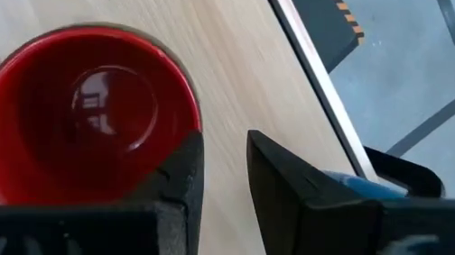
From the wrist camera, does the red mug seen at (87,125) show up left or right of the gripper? Left.
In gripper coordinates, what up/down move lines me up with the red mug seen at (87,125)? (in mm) Down by 27 millimetres.
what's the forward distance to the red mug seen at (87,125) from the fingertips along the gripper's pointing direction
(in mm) 67 millimetres.
